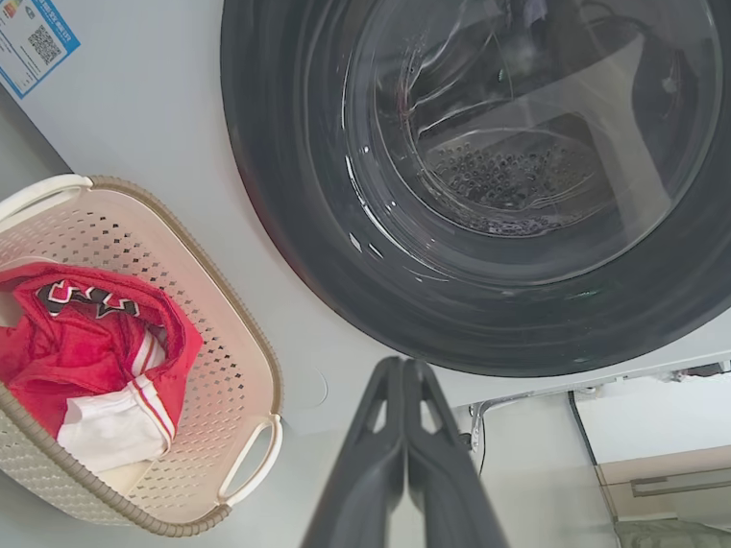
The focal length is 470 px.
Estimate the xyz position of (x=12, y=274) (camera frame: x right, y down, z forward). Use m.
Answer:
(-0.305, 0.000, 0.419)

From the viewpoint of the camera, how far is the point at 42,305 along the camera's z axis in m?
0.424

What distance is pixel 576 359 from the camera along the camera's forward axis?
0.428 m

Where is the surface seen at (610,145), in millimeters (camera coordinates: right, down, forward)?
(212, -112, 402)

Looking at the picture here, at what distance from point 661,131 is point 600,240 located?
0.333 feet

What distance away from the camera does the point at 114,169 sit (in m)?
0.477

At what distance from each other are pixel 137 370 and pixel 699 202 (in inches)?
20.38

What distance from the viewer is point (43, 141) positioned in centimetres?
49.4

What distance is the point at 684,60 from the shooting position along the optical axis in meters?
0.357

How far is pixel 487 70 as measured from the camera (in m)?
0.410

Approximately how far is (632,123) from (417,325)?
0.855 feet

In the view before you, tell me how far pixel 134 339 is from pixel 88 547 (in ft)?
0.709

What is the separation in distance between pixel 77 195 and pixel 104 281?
7.7cm

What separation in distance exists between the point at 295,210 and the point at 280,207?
1.5cm

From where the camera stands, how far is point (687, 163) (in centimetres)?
37.9

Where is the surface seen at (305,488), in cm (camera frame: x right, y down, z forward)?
(-10.1, 36.4, 77.3)

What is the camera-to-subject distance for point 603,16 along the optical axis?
370 mm

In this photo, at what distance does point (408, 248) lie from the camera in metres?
0.464
